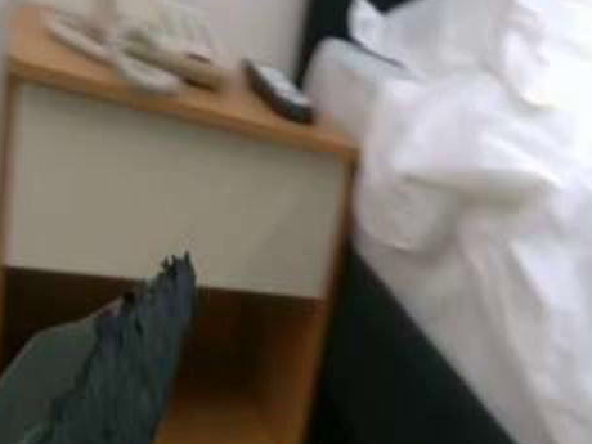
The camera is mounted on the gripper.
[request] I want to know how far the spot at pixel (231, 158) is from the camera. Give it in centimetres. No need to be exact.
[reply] 70 centimetres
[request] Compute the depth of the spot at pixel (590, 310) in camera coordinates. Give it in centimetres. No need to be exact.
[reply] 44 centimetres
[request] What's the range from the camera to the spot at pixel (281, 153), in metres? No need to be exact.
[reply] 0.71 metres
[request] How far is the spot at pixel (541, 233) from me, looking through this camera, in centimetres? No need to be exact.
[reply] 50 centimetres
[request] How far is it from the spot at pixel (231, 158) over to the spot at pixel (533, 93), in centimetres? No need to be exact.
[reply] 32 centimetres
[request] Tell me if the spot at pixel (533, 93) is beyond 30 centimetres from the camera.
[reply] yes
